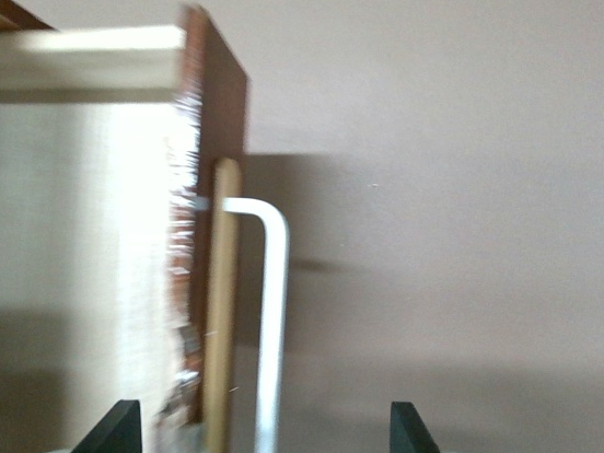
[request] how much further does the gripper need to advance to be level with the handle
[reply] 5.7 cm
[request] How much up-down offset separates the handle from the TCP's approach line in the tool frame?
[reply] up: 7.4 cm
